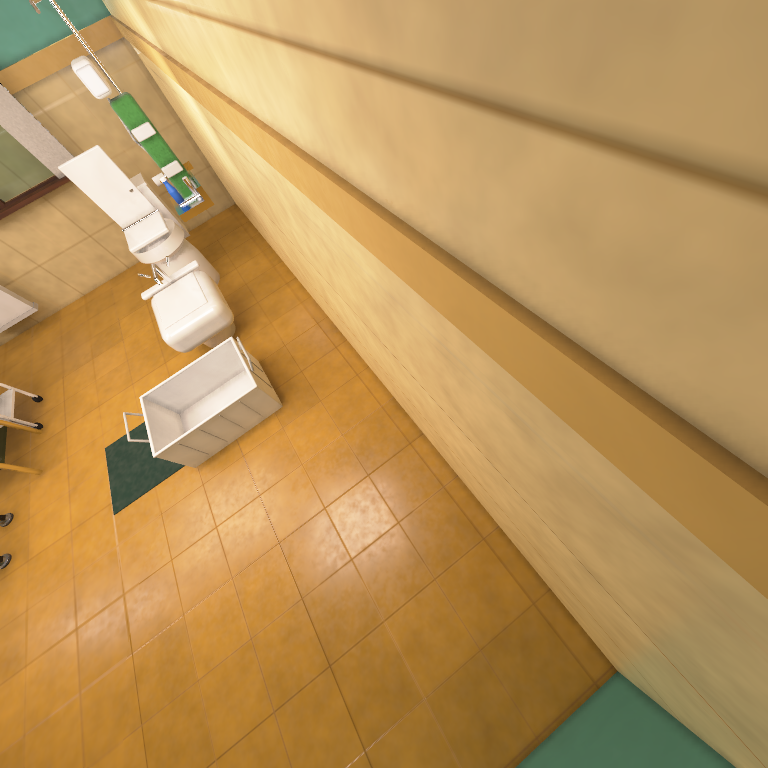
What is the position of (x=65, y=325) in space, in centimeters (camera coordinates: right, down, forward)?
(-366.5, -67.3, 347.5)

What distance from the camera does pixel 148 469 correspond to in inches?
91.36

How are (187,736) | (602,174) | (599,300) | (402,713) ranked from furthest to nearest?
(187,736)
(402,713)
(599,300)
(602,174)

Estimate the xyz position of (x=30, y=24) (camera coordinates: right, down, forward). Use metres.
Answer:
(-2.745, -2.792, 2.345)

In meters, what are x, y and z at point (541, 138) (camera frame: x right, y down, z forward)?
(0.120, -0.188, 0.231)

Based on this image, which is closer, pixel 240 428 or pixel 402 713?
pixel 402 713

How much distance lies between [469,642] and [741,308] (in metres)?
1.839

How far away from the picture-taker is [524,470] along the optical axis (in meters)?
0.737

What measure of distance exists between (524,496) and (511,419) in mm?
398

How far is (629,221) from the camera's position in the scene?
0.705 feet

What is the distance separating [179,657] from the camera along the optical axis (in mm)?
1708

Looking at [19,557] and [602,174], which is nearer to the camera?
[602,174]

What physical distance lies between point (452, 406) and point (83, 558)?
9.293 feet

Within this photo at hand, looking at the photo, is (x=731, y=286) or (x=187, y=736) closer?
(x=731, y=286)

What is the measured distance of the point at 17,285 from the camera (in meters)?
3.299

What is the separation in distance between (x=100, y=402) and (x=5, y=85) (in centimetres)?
264.1

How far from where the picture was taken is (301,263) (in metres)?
1.954

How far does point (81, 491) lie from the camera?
2.371m

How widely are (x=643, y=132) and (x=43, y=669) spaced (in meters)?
3.350

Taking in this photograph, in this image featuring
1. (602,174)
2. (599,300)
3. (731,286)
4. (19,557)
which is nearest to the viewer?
(731,286)

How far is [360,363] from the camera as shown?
2355 mm

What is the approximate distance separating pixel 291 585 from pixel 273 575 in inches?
5.21

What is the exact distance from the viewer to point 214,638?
1713 mm
